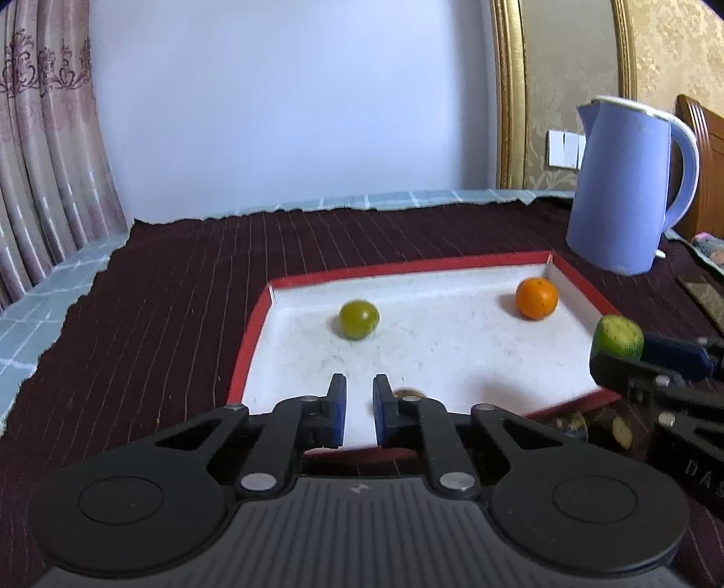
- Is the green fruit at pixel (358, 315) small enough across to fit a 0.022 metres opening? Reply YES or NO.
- NO
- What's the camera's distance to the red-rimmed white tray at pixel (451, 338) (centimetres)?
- 28.8 centimetres
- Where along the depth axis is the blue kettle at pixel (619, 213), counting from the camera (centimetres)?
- 33.0 centimetres
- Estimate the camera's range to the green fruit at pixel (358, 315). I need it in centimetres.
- 28.6 centimetres
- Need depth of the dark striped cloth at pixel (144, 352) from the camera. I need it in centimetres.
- 30.1 centimetres
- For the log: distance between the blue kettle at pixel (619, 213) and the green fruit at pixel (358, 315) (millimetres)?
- 360 millimetres
